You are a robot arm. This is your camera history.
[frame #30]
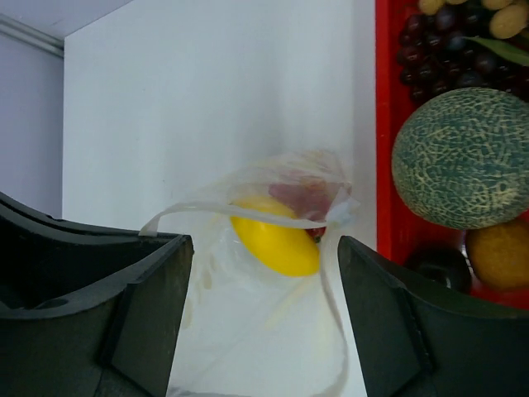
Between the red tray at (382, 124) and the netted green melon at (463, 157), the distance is four inches.
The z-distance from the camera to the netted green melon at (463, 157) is nine inches.
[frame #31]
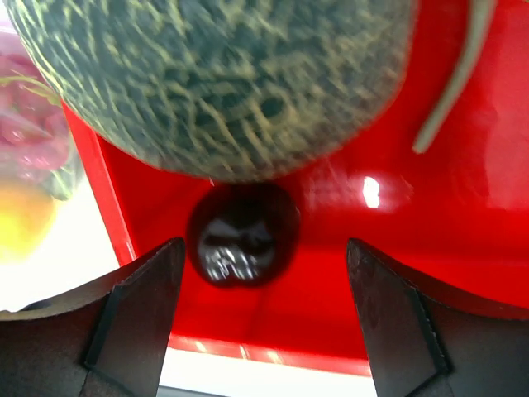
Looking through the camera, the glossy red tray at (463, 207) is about seven inches away.
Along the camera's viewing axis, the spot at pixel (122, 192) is five inches out.
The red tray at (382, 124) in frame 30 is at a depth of twelve inches.
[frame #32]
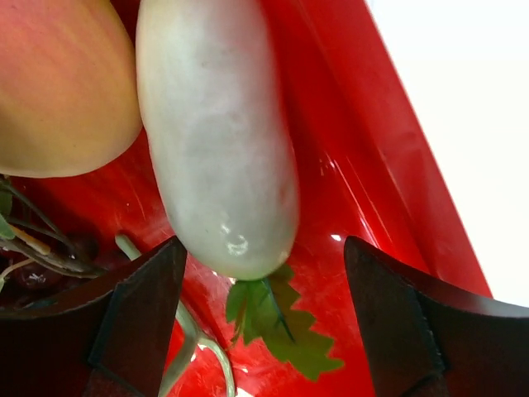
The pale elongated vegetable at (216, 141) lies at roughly four inches from the camera.
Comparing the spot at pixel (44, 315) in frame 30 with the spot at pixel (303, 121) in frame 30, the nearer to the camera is the spot at pixel (44, 315) in frame 30.
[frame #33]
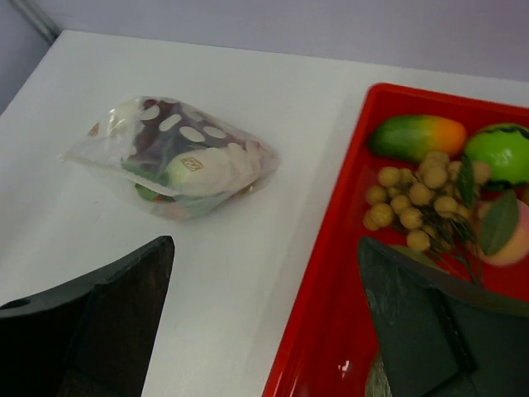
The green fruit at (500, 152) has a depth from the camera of fourteen inches.
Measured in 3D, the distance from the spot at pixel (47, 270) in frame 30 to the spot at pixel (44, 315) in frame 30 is four inches.
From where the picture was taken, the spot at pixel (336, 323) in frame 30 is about sixteen inches away.
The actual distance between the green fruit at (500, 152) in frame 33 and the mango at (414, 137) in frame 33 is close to four inches.
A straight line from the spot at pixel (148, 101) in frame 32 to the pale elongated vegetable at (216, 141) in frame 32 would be one inch long.
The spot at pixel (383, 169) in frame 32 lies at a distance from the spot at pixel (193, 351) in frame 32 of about five inches.
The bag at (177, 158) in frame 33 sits fifteen inches from the camera.
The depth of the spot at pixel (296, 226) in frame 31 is seven inches.
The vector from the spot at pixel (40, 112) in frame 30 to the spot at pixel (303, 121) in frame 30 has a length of twenty-five inches.
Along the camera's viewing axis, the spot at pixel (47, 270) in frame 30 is six inches out.
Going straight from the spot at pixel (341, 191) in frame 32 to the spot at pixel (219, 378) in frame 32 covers six inches.
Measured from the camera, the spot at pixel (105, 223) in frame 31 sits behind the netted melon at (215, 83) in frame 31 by three inches.
